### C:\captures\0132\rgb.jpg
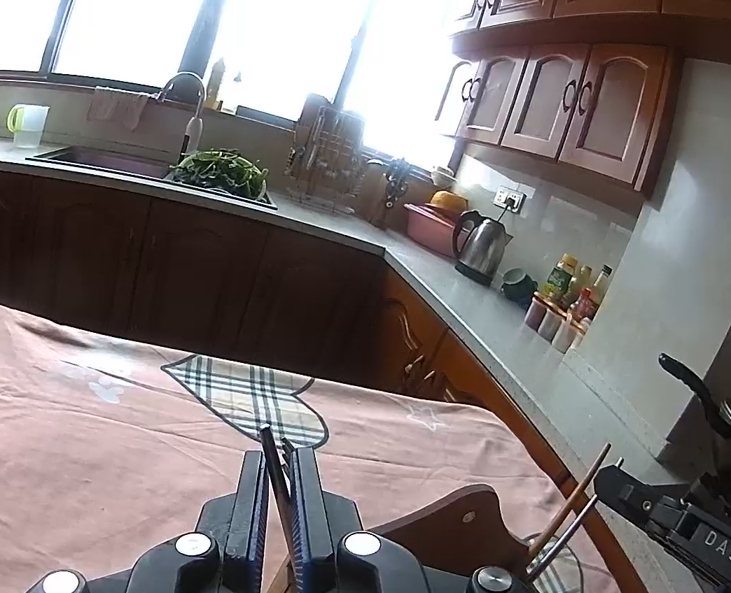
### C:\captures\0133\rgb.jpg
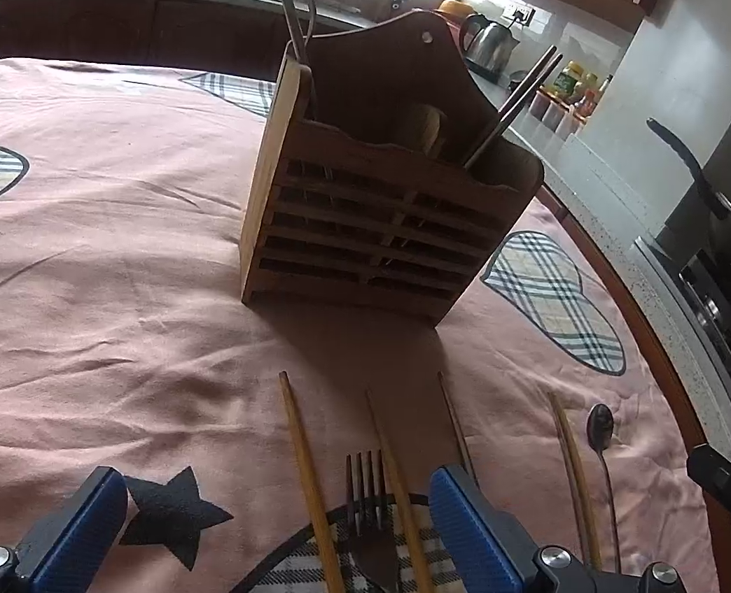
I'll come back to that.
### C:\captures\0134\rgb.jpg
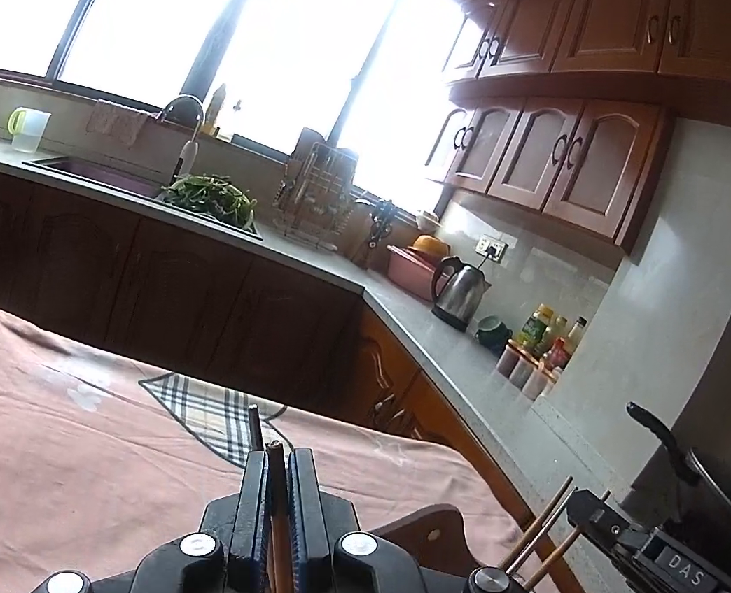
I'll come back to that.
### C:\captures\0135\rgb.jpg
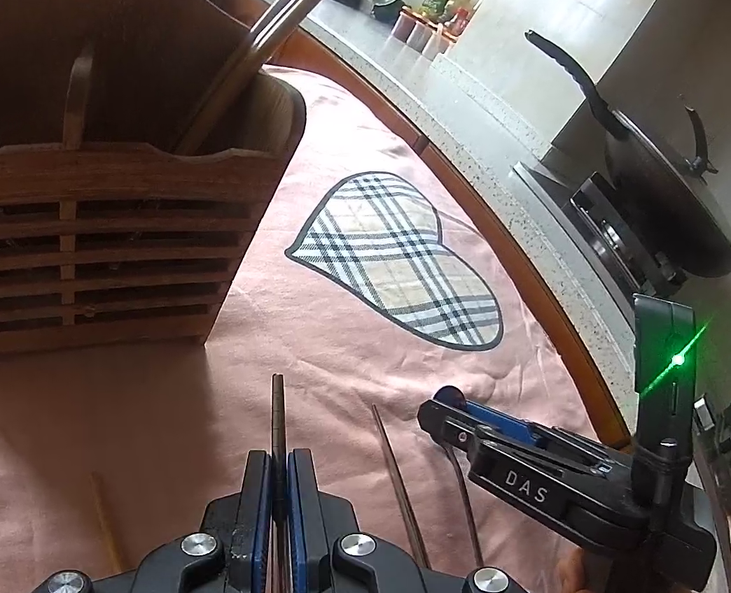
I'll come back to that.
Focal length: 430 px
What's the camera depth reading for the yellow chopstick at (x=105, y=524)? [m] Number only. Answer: 0.13
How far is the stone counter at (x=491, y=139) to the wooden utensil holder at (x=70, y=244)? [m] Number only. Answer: 0.64
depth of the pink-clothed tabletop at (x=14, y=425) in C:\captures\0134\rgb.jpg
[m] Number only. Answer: 0.27
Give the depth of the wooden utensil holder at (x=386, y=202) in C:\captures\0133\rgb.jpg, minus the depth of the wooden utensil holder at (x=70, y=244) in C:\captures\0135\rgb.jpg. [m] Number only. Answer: 0.10
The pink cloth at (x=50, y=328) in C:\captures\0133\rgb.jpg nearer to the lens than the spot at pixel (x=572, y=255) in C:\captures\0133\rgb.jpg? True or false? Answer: True.
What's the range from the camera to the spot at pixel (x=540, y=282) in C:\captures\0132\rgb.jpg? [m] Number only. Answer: 1.45
